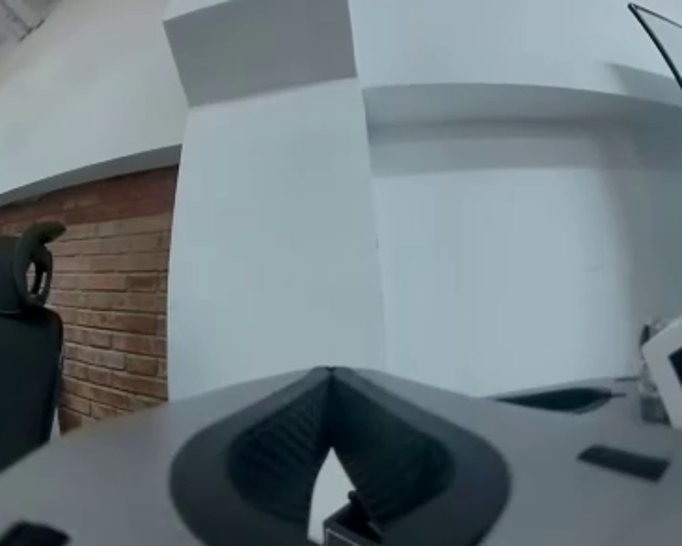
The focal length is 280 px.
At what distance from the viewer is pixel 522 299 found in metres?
0.60

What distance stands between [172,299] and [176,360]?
0.12 m

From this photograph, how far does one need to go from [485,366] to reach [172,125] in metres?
0.97

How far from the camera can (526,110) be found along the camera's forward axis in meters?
0.59

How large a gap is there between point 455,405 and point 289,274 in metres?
0.41

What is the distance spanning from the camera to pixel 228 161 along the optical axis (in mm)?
503

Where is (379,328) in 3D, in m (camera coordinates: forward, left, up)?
(0.443, -0.060, -0.089)

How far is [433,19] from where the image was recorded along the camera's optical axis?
532 mm

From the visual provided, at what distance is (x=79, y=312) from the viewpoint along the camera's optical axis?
0.71 meters

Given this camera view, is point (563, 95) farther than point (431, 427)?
Yes

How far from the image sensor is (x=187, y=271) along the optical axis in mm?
488

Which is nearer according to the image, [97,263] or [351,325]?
[351,325]

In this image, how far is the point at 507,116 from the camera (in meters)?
0.62

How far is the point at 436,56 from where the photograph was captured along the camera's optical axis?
20.44 inches

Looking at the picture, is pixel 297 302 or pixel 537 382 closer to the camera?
pixel 297 302

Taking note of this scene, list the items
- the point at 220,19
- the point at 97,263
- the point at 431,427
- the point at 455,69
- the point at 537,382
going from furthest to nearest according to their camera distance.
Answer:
the point at 97,263, the point at 537,382, the point at 455,69, the point at 220,19, the point at 431,427

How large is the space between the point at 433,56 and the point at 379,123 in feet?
0.70

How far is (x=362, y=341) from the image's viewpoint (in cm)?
44.4

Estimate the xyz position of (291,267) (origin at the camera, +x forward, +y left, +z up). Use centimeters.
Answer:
(46.7, 8.3, 0.9)

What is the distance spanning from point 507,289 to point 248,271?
566 mm

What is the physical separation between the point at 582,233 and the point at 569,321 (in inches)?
9.02

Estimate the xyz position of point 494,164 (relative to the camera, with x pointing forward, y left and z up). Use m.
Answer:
(0.636, -0.400, 0.269)

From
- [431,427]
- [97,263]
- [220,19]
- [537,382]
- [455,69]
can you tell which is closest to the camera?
[431,427]
